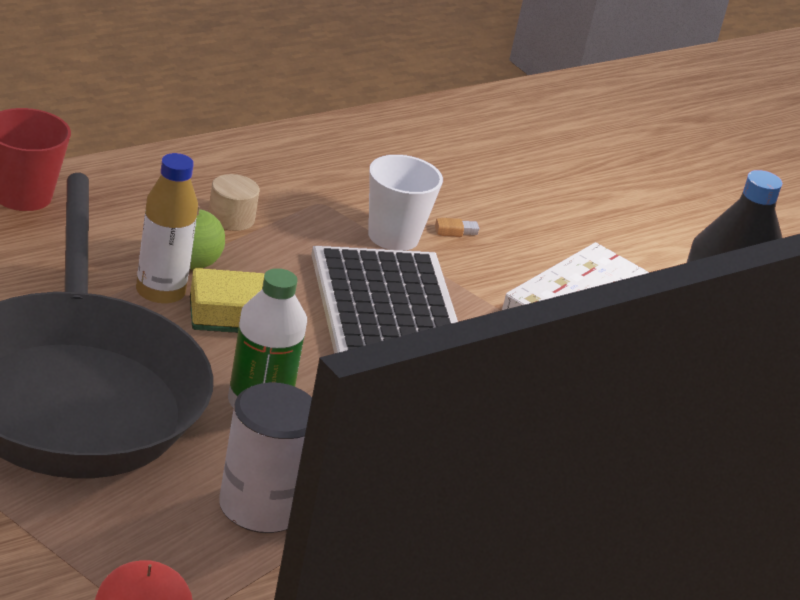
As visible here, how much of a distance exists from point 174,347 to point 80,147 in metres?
1.597

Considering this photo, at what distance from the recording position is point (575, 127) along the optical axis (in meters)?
2.456

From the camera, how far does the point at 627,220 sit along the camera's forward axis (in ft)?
7.529

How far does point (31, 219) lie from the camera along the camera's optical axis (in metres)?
2.088

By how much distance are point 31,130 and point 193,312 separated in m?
0.298

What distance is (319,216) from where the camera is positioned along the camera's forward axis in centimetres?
218.7

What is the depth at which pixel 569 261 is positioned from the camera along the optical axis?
2.144 meters

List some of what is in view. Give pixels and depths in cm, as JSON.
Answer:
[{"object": "cylinder", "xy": [234, 201], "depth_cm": 211.5}, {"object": "pan", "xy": [93, 372], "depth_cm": 188.7}]

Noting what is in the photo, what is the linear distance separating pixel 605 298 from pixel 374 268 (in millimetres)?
874

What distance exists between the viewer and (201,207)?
216.3cm

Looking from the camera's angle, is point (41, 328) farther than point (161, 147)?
No

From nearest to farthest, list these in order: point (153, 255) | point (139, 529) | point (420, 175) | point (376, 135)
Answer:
point (139, 529), point (153, 255), point (420, 175), point (376, 135)

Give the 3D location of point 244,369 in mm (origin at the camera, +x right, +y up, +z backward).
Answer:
(-140, -62, -1857)

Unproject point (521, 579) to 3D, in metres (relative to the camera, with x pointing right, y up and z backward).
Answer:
(0.078, -0.180, -1.334)

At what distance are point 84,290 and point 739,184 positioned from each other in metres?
0.853

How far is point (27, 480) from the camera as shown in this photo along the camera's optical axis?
69.01 inches

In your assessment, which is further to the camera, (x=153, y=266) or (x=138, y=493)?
(x=153, y=266)

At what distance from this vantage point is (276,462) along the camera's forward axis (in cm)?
170.2
